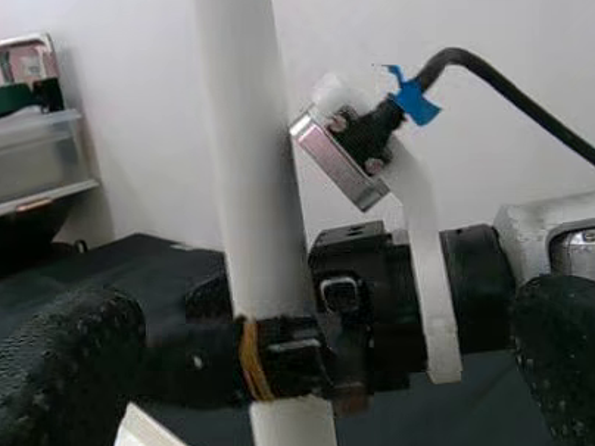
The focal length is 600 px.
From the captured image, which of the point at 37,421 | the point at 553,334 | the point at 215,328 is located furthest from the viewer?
the point at 215,328

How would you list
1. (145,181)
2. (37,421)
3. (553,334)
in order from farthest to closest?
(145,181) → (553,334) → (37,421)

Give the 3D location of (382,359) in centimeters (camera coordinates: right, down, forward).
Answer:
(3.0, 4.8, 21.0)

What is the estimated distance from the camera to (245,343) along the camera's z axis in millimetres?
194

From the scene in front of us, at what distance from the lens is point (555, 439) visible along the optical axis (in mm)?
88

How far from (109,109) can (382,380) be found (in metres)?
0.805

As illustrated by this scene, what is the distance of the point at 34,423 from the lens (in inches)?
2.52

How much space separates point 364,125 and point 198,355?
9.2 cm

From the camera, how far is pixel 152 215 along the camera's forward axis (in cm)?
91.2

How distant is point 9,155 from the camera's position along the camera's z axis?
921 mm

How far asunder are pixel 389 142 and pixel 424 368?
81mm

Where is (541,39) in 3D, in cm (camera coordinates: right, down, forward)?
(17.8, -13.5, 44.7)

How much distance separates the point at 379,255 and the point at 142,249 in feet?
2.321

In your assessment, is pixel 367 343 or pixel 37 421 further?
pixel 367 343

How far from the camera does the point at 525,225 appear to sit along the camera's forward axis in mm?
204

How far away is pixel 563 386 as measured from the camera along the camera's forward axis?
0.280 feet

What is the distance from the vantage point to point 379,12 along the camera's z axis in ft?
1.766

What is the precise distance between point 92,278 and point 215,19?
659mm

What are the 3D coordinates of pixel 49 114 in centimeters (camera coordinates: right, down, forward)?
(-39.8, -17.4, 95.5)

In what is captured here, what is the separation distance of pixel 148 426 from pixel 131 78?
0.580 meters

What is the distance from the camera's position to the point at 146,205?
91.7 cm

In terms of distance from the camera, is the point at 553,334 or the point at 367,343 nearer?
the point at 553,334
